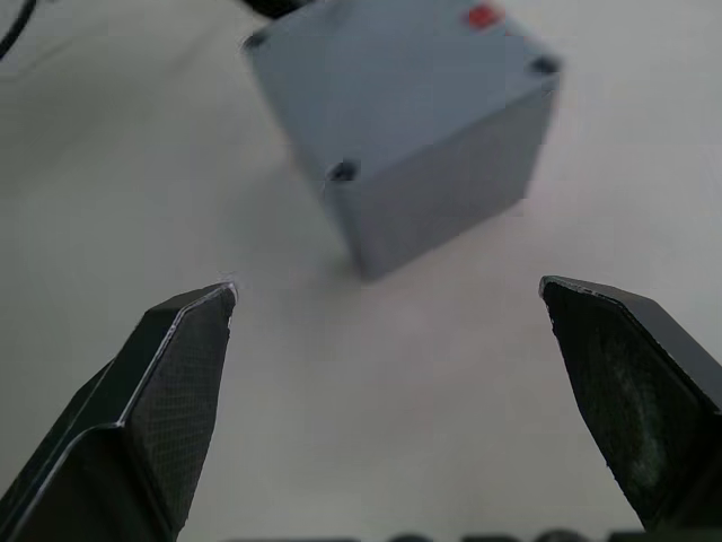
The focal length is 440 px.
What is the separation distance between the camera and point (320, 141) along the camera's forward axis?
0.129 metres

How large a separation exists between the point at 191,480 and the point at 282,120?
0.103 meters

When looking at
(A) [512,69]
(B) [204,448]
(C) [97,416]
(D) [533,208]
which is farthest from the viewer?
(D) [533,208]

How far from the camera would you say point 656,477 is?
0.216 feet

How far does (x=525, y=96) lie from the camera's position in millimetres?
125

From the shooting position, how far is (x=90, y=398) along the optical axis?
0.060 m

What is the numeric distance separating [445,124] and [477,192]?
0.037m

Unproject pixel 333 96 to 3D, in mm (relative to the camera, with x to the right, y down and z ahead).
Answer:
(-9, -52, 136)

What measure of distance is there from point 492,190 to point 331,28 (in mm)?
78

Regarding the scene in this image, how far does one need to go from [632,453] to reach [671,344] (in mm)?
20

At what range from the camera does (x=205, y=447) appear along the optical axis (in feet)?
0.273

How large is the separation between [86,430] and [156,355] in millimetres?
13

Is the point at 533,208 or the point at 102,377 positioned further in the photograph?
the point at 533,208

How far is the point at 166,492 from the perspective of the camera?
0.213 feet

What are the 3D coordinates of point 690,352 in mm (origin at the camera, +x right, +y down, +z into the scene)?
(47, 12, 63)

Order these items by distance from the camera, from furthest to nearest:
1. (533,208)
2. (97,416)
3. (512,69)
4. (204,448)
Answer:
(533,208) → (512,69) → (204,448) → (97,416)

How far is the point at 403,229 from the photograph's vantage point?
0.152 m

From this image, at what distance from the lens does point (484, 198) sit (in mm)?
161

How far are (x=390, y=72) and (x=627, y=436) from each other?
0.113m

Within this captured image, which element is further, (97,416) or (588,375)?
(588,375)

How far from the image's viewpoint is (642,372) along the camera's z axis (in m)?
0.068

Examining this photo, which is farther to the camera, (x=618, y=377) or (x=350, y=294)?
(x=350, y=294)

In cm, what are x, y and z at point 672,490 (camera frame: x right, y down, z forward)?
(4.4, 3.1, 6.3)
